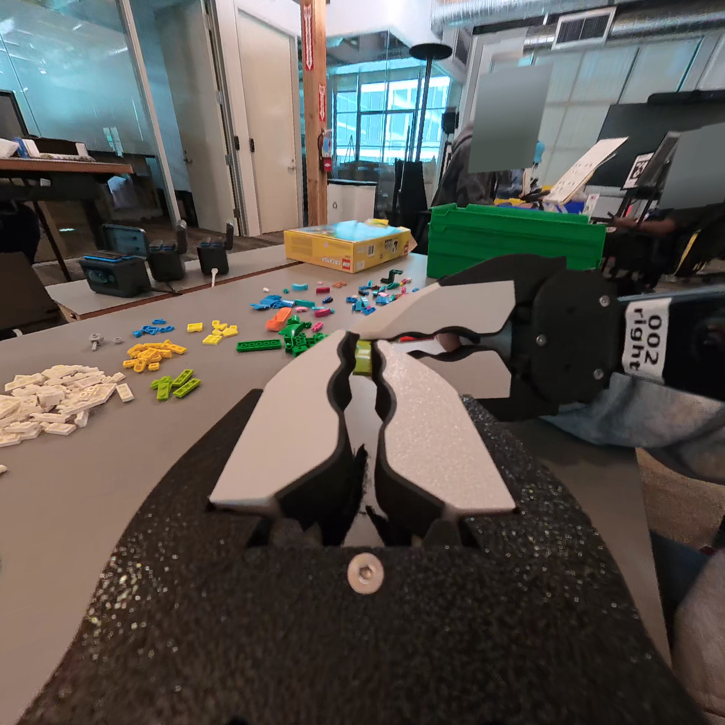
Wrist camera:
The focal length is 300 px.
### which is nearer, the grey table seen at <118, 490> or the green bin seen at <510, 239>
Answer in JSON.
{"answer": "grey table"}

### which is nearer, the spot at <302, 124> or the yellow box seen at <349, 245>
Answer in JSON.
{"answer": "yellow box seen at <349, 245>"}

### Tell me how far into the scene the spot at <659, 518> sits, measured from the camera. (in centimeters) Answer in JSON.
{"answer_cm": 97.0}

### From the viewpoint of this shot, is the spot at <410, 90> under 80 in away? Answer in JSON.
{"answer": false}

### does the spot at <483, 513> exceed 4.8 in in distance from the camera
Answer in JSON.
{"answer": false}

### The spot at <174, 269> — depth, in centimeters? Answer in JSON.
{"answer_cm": 51.9}

